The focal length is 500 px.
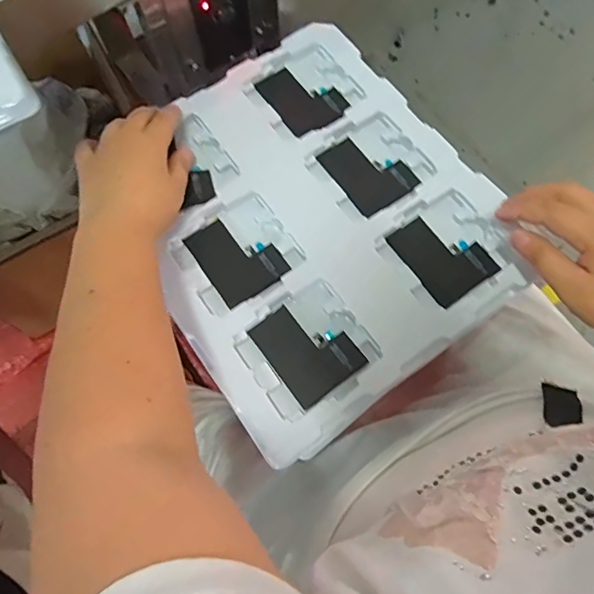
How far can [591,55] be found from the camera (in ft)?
4.21

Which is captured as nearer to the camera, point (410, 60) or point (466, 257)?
point (466, 257)

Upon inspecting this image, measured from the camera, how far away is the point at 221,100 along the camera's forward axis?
1.499ft

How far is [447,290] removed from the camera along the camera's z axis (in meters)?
0.40

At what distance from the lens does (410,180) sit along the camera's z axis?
43.6 centimetres

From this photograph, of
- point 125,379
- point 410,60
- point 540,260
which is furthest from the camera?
point 410,60

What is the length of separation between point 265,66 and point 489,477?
1.350ft

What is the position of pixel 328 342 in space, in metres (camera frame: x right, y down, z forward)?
(0.024, 0.035, 0.386)

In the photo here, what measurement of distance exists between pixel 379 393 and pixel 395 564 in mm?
184

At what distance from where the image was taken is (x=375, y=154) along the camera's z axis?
17.58 inches

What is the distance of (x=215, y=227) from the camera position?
425mm

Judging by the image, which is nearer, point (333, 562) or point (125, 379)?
point (333, 562)

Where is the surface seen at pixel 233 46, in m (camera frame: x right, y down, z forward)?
(-0.068, -0.268, 0.531)

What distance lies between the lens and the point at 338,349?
0.38m

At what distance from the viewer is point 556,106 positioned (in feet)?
4.29

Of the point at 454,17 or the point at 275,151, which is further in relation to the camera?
the point at 454,17

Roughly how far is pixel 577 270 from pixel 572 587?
23.6 centimetres

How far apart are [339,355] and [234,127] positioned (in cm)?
22.7

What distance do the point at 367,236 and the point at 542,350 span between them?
0.24 metres

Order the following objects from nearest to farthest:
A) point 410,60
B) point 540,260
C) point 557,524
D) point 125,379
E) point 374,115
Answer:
point 557,524, point 125,379, point 540,260, point 374,115, point 410,60

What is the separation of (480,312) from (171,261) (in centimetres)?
25.0

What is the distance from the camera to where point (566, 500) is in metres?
0.20

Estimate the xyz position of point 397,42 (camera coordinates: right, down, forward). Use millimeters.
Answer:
(262, -663, 1292)
